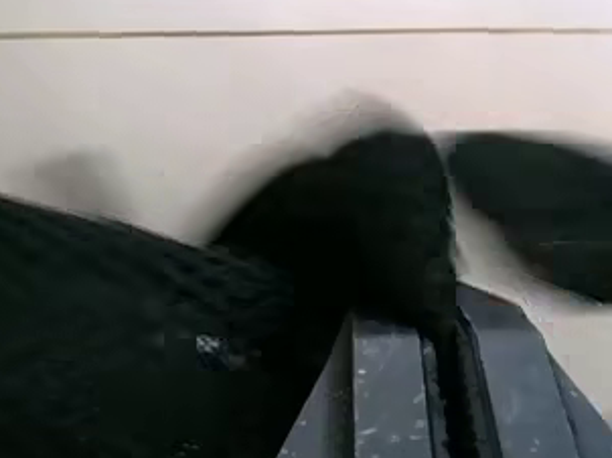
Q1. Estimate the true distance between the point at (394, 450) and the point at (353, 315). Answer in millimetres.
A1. The distance is about 19 mm.

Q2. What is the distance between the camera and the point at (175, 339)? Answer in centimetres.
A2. About 10.3 cm.

